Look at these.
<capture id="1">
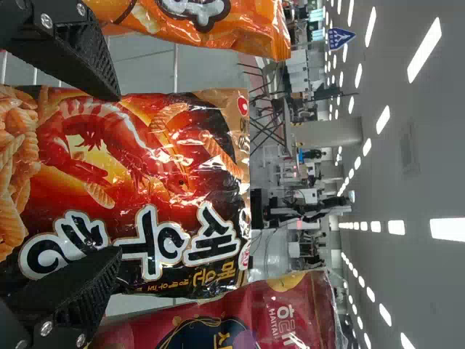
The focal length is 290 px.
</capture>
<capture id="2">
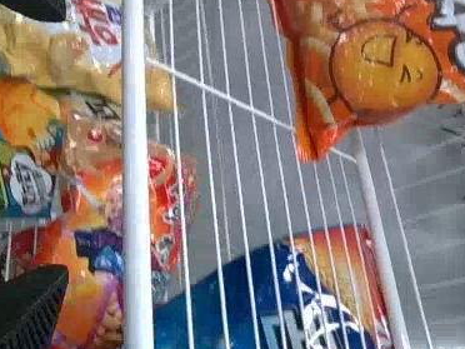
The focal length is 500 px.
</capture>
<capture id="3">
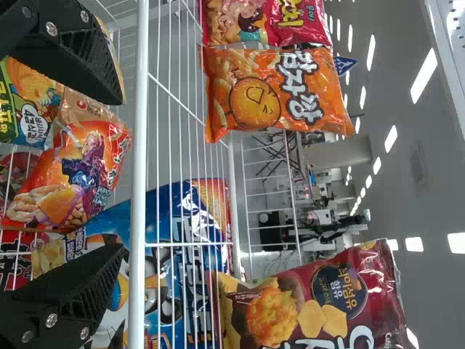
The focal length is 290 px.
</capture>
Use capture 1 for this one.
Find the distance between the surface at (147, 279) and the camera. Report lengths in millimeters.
172
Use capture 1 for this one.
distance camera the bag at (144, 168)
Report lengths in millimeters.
180
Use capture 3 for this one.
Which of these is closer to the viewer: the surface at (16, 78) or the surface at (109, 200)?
surface at (16, 78)
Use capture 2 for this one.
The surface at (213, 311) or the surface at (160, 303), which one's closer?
surface at (213, 311)
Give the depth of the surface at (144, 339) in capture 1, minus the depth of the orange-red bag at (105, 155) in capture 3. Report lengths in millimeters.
-301
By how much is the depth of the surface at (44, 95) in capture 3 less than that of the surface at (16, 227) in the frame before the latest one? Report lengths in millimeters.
83
